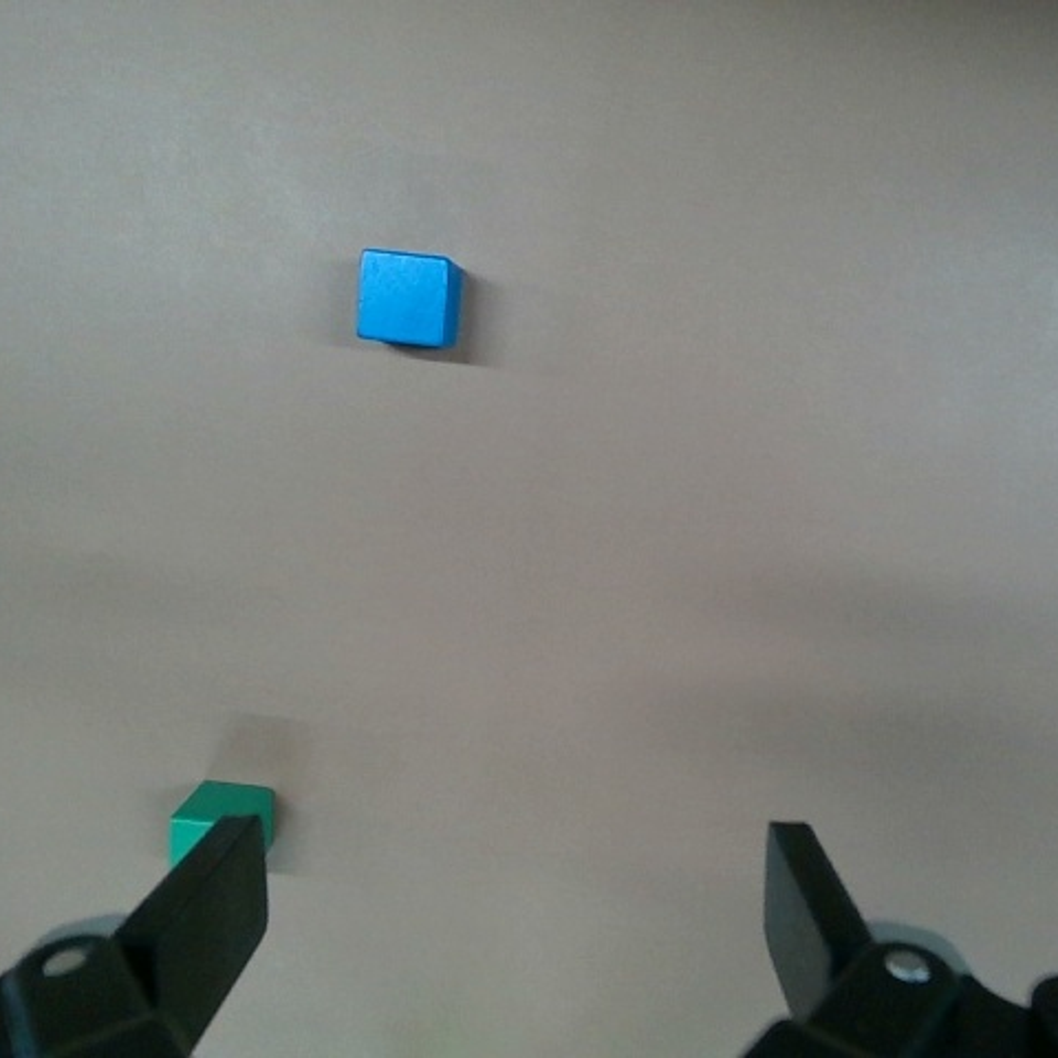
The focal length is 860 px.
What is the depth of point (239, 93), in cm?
49.7
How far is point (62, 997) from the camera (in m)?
0.099
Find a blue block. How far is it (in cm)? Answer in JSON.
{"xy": [411, 292], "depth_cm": 47.1}
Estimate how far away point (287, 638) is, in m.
0.568
